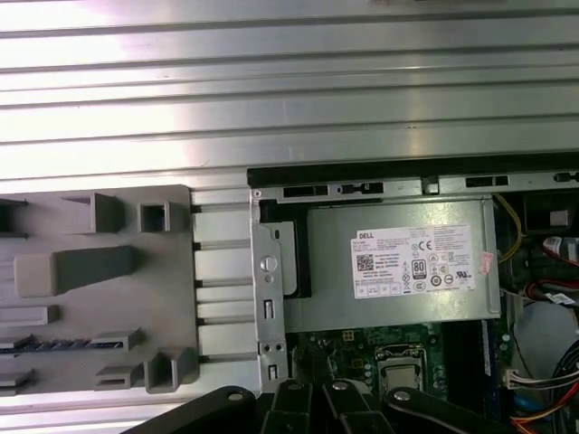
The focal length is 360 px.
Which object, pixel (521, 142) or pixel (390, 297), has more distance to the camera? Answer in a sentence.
The more distant is pixel (521, 142).
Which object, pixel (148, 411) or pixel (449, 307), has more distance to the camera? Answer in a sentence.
The more distant is pixel (148, 411).
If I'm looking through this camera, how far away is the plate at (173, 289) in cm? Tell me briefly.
Approximately 37.1 centimetres.
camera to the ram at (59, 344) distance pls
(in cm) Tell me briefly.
About 35.3 centimetres.
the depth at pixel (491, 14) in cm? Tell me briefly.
39.3 centimetres or so.
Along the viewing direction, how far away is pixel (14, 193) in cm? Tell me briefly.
Looks like 37.3 centimetres.
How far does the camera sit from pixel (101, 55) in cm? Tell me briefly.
Around 38.3 centimetres.
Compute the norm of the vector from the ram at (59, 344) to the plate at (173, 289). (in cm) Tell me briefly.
roughly 12.2 centimetres
